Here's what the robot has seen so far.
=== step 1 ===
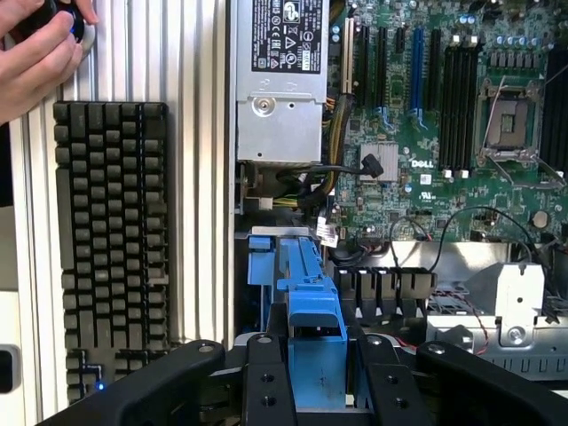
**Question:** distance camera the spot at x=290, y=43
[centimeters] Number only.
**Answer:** 25.2

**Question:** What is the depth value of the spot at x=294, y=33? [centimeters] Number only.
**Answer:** 25.2

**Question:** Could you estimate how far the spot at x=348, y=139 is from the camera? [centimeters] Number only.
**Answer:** 40.8

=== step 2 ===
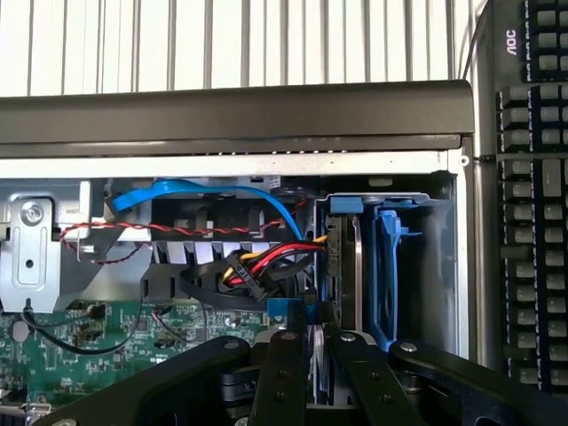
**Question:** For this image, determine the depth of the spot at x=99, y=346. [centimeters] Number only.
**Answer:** 33.8

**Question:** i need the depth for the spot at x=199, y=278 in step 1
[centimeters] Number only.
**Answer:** 43.4

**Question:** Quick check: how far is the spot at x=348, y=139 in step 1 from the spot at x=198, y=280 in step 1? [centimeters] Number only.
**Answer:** 25.0

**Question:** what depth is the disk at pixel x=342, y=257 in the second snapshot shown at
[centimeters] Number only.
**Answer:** 18.7

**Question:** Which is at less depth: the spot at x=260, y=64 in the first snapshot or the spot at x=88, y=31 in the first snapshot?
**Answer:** spot at x=260, y=64 in the first snapshot

